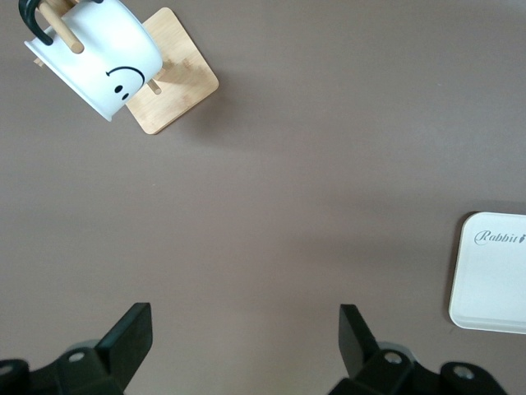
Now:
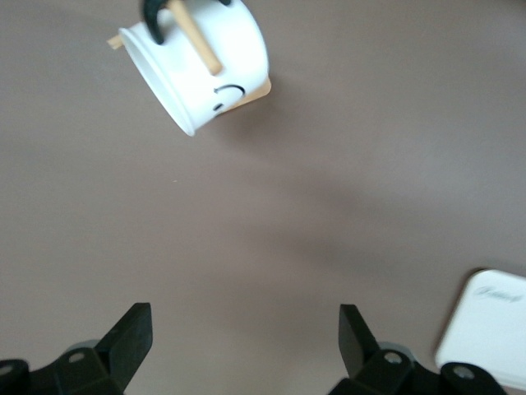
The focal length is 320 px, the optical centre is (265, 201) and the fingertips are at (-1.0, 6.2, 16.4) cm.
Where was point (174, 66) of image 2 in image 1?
[67, 61]
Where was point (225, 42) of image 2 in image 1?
[103, 31]
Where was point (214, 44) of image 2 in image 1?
[93, 34]
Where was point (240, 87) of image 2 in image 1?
[132, 68]
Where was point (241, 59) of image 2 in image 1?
[122, 43]
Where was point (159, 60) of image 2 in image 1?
[52, 58]
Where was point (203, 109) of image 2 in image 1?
[103, 92]
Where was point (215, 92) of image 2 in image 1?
[108, 75]
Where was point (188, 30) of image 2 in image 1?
[53, 22]
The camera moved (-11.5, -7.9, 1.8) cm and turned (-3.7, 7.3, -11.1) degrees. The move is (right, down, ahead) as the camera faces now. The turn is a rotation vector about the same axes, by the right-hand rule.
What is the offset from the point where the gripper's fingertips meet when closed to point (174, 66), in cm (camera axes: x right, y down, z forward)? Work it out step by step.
Same point in image 1: (67, 61)
Lens distortion: small
Corrected for the turn = (67, 61) rotated by (3.7, -7.3, 11.1) degrees = (35, -23)
Disparity in x = 35 - 174 = -139 px
Pixels from centre = 35 - 265 = -230 px
Depth = (focal length * move right - pixels from centre * move ahead) / disparity = (320 * (-11.5) - (-230) * 1.8) / (-139) = (-3680 - (-414)) / (-139) = -3266 / (-139) = 23.5 cm
Right of the camera = (x - centre x) * depth / focal length = (174 - 265) * 23.5 / 320 = -6.7 cm
Down from the camera = (y - centre y) * depth / focal length = (66 - 201) * 23.5 / 320 = -9.9 cm
From the fingertips = (right, down, depth) - fingertips = (-6.7, -9.9, 23.5) - (-1.0, 6.2, 16.4) = (-5.7, -16.1, 7.1) cm
Between the fingers? no
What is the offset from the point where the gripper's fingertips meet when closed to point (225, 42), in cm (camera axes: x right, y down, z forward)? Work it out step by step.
Same point in image 1: (103, 31)
Lens distortion: small
Corrected for the turn = (103, 31) rotated by (3.7, -7.3, 11.1) degrees = (83, -46)
Disparity in x = 83 - 225 = -142 px
Pixels from centre = 83 - 265 = -182 px
Depth = (focal length * move right - pixels from centre * move ahead) / disparity = (320 * (-11.5) - (-182) * 1.8) / (-142) = (-3680 - (-327.6)) / (-142) = -3352.4 / (-142) = 23.6 cm
Right of the camera = (x - centre x) * depth / focal length = (225 - 265) * 23.6 / 320 = -3.0 cm
Down from the camera = (y - centre y) * depth / focal length = (42 - 201) * 23.6 / 320 = -11.7 cm
From the fingertips = (right, down, depth) - fingertips = (-3.0, -11.7, 23.6) - (-1.0, 6.2, 16.4) = (-2.0, -17.9, 7.2) cm
Between the fingers? no
